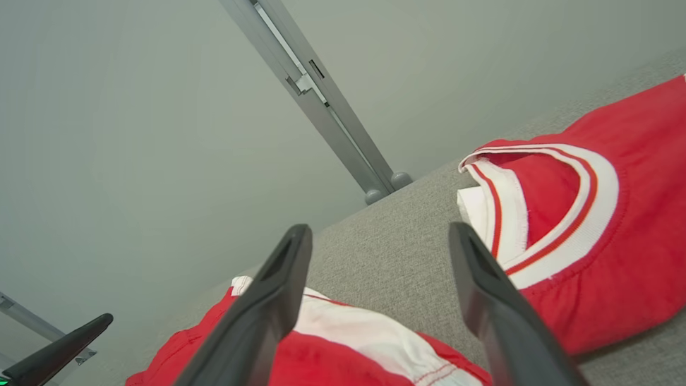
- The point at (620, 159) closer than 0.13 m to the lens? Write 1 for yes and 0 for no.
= 0
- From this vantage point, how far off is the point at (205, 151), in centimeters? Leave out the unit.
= 63.2
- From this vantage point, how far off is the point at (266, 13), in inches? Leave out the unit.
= 20.4
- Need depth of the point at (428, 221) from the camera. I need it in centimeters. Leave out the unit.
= 27.9
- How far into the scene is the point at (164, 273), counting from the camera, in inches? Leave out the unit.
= 30.8
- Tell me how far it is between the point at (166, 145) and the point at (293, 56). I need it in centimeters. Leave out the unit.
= 27.8
